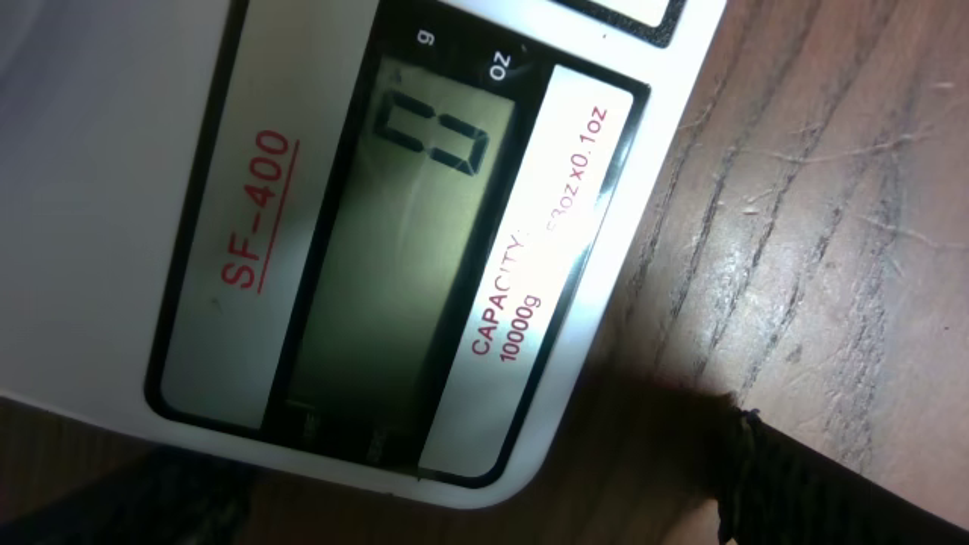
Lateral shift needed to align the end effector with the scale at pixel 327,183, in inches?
left by 0.9 inches
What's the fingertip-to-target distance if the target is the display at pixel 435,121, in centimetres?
approx. 6.1 centimetres
